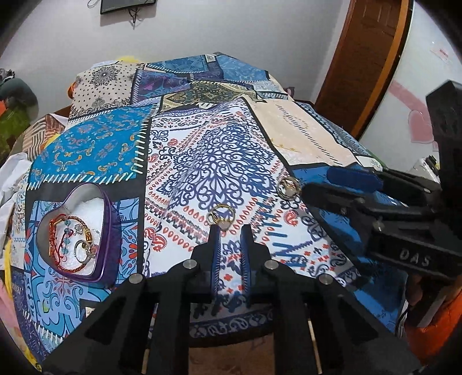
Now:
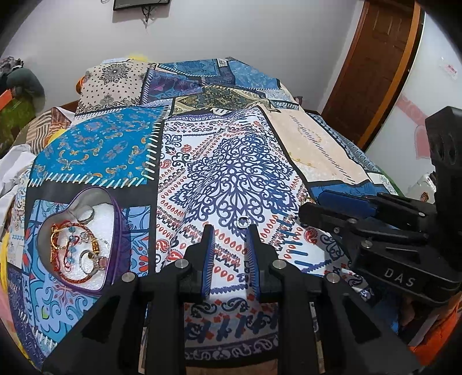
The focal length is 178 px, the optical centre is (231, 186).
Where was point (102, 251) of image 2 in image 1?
[94, 240]
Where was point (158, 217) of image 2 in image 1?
[146, 207]
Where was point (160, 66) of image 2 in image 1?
[148, 66]
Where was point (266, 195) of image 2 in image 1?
[245, 180]
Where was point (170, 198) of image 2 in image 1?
[157, 189]
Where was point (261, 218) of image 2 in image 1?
[240, 201]
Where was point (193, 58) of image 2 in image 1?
[182, 55]
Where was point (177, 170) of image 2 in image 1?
[164, 163]
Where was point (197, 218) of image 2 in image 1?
[179, 204]
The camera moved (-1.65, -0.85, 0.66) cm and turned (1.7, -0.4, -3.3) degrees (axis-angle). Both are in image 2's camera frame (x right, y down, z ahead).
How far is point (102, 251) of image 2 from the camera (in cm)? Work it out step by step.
In image 1: (94, 240)
Lens distortion: too large to triangulate
Estimated depth ~ 10.6 cm
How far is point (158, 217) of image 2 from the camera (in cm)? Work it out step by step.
In image 1: (146, 207)
Lens distortion: too large to triangulate
Estimated depth ~ 16.2 cm
